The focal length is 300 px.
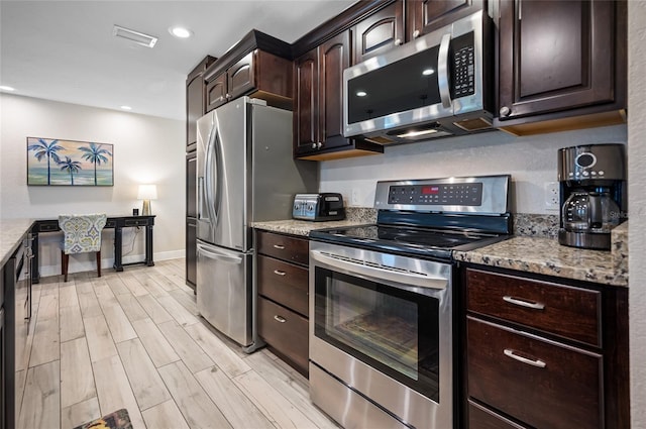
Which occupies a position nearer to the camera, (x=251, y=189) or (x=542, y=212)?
(x=542, y=212)

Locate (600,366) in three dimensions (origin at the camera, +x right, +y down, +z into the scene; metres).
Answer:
(0.75, 0.41, 0.81)

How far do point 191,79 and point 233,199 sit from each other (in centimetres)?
190

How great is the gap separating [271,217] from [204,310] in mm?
1107

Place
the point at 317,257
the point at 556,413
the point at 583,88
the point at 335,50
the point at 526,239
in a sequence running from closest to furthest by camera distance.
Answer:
the point at 556,413 < the point at 583,88 < the point at 526,239 < the point at 317,257 < the point at 335,50

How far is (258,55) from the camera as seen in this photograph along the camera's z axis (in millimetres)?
2172

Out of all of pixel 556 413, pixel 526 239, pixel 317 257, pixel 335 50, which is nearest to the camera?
pixel 556 413

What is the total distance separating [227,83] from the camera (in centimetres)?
252

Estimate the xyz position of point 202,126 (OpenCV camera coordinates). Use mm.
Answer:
(-1047, -762, 2596)

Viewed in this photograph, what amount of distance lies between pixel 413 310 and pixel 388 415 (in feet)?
1.59

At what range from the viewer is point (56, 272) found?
4.32 metres

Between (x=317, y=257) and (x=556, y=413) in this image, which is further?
(x=317, y=257)

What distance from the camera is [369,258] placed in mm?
1317

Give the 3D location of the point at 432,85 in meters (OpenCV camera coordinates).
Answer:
(0.52, -0.61, 1.42)

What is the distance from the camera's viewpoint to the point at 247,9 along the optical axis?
2.16 meters

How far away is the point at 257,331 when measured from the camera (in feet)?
7.09

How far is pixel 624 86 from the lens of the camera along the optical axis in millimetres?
1007

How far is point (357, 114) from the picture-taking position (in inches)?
69.2

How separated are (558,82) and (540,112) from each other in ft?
0.37

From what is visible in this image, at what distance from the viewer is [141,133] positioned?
5.03m

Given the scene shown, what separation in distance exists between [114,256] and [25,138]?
6.48ft

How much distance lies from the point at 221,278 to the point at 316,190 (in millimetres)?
1046

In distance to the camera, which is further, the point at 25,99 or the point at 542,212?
the point at 25,99
